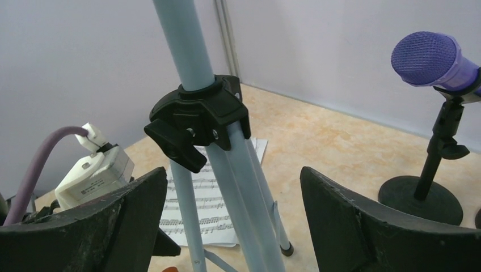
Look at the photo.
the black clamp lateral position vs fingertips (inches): 0.8 to the left
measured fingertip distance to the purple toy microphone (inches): 7.8
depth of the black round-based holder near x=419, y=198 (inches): 15.2
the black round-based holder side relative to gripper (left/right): right
